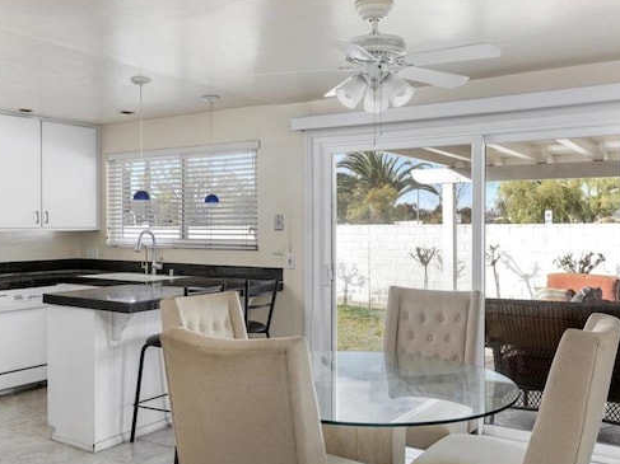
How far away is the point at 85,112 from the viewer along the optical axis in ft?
17.8

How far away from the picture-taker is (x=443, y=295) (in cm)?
349

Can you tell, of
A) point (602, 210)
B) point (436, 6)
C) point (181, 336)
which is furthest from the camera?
point (602, 210)

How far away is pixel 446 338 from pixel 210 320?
1206 millimetres

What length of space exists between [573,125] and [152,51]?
2.42 metres

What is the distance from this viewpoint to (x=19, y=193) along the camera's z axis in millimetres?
5452

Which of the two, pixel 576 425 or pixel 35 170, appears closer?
pixel 576 425

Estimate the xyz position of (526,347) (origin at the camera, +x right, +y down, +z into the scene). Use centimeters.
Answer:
(133, 71, 416)

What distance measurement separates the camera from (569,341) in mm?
2050

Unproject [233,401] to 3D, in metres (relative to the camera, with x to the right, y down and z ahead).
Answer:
(-0.22, 0.48, 1.88)

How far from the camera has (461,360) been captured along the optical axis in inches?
133

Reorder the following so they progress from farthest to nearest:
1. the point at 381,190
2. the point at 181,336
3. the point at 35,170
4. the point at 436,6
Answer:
the point at 35,170 → the point at 381,190 → the point at 436,6 → the point at 181,336

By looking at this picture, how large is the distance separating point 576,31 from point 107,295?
9.56 ft

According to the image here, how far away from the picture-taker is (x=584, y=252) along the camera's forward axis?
3965 millimetres

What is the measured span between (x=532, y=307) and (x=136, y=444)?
8.35ft

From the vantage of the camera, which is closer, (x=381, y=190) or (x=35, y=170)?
(x=381, y=190)

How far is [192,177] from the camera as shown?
564cm

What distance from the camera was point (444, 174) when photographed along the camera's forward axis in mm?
4412

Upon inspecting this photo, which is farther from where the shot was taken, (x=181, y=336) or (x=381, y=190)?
(x=381, y=190)

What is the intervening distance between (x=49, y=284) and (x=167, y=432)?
1884 millimetres

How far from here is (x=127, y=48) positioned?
3380 millimetres

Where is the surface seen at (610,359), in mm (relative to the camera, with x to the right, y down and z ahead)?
(955, 405, 2172)

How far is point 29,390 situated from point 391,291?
129 inches
